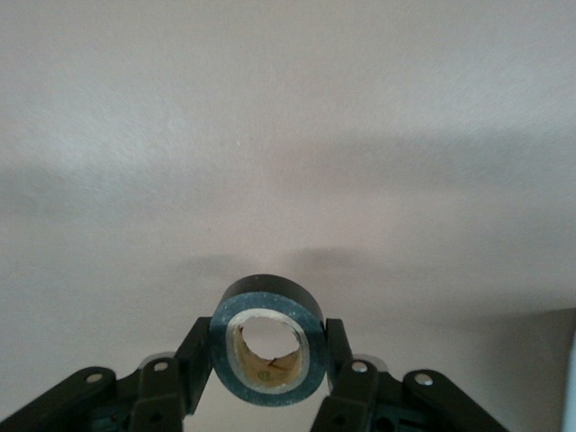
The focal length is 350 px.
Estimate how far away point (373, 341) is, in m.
0.216
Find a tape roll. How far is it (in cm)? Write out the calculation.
Pixel: (263, 382)
Endpoints: (268, 274), (268, 405)
Size in the image = 405 - 274 = 131 px
True size ~ 5.5 cm
Depth = focal length * true size / size in the image = 350 * 5.5 / 131 = 14.7 cm
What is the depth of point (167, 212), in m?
0.202
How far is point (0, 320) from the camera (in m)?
0.217
